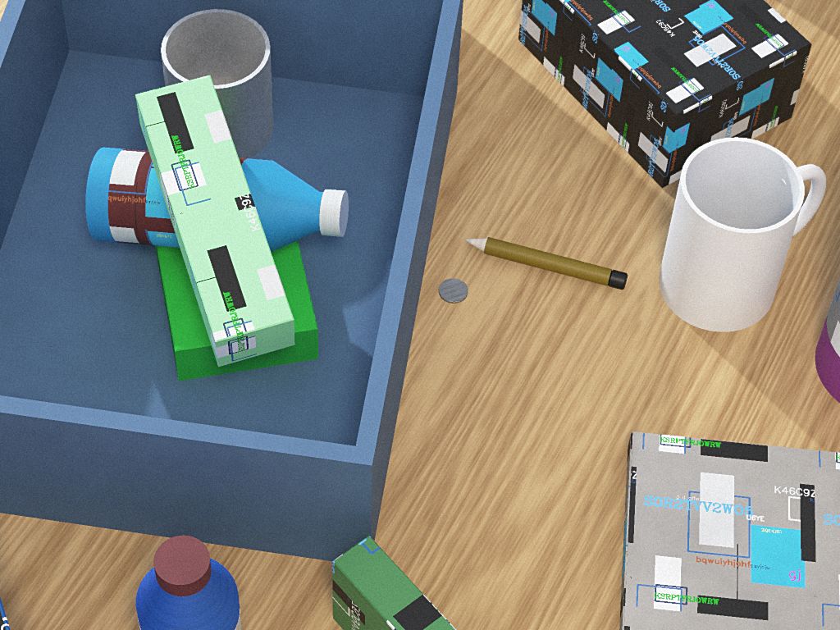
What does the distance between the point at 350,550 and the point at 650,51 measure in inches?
17.46

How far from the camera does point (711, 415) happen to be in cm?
129.1

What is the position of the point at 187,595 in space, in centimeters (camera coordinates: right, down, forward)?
(-12.4, 15.0, 105.2)

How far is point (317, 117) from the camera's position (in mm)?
1428

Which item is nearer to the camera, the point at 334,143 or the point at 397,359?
the point at 397,359

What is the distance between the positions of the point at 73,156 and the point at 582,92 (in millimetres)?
370

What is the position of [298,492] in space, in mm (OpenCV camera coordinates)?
(-72, 104, 1157)

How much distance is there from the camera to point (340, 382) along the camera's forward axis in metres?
1.294

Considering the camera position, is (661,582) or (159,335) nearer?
(661,582)

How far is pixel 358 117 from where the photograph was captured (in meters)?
1.429

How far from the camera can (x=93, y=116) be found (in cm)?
142.2

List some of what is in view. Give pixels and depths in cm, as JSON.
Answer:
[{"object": "coin", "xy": [453, 290], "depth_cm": 134.2}]

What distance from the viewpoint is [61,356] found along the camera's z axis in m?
1.299

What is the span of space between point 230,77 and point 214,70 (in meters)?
0.013

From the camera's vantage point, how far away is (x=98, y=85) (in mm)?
1439

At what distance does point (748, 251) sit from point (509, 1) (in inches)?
13.71

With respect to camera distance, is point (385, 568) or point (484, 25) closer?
point (385, 568)

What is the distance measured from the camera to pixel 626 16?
4.564ft
